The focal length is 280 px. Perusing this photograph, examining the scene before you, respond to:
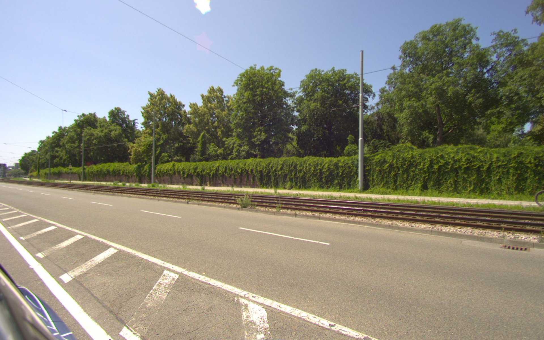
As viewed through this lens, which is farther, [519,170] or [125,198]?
[125,198]

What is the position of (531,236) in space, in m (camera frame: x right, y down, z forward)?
(6.37, 1.58, 6.83)

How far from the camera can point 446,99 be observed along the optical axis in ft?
83.8

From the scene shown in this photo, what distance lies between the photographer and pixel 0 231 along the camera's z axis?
7.57m

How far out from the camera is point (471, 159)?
16912 mm

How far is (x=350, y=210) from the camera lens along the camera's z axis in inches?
488

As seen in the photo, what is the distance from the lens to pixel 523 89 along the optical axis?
2024 cm

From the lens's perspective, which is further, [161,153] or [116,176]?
[116,176]

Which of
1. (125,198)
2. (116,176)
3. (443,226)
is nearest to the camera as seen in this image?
(443,226)

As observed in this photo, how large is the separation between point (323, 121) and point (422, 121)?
1081 centimetres

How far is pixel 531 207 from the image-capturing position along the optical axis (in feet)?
39.0

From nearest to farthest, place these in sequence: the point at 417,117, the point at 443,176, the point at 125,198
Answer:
the point at 443,176 < the point at 125,198 < the point at 417,117

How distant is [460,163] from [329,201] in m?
8.49

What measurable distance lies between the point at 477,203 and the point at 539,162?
557 centimetres

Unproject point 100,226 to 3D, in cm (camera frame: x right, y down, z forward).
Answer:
(-490, 164, 825)

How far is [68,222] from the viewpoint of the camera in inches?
354

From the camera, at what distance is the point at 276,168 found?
2671 cm

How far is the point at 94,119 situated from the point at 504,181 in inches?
3239

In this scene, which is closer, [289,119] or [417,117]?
[417,117]

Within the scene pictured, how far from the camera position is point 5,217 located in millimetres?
10213

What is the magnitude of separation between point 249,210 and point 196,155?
2857cm

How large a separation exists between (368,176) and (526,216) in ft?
37.1

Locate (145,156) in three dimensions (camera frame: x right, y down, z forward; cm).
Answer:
(-1856, -184, 4302)
